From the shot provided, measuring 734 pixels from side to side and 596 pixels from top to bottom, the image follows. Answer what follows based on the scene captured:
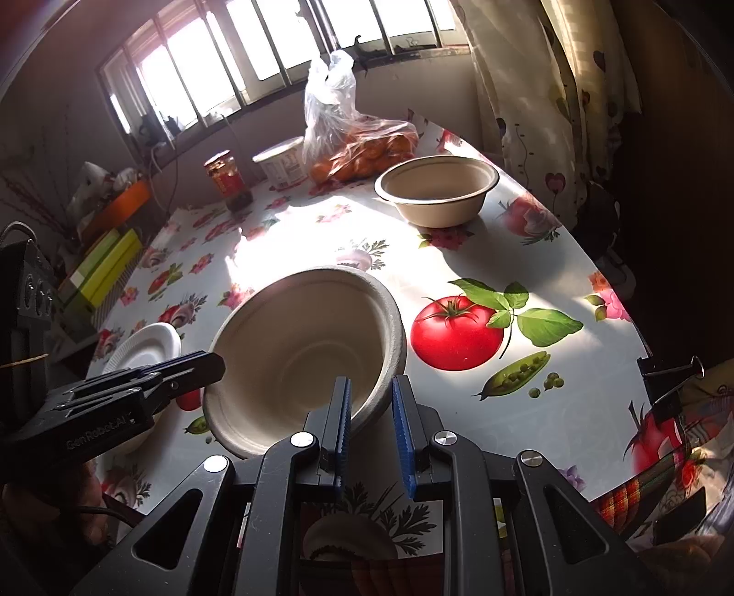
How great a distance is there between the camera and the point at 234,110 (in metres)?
0.592

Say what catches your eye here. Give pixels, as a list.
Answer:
- black binder clip (670, 381)

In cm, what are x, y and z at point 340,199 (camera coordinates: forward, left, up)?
(41.4, 4.1, 17.4)

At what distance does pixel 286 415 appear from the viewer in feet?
0.581

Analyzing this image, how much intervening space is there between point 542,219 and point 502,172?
101 mm

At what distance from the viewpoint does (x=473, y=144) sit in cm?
66.0

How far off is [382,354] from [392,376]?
41mm

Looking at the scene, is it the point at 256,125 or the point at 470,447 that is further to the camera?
the point at 256,125

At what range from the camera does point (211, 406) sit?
0.143 m

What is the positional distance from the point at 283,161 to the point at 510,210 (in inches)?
17.46

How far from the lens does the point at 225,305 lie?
1.031 feet

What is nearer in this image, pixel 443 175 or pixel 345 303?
pixel 345 303

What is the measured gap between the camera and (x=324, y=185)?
485 mm

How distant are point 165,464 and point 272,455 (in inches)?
8.75

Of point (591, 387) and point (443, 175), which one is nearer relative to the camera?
point (591, 387)

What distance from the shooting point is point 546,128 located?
35.5 cm

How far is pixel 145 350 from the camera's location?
28.5 cm

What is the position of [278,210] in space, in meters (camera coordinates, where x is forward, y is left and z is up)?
(0.470, 0.160, 0.183)
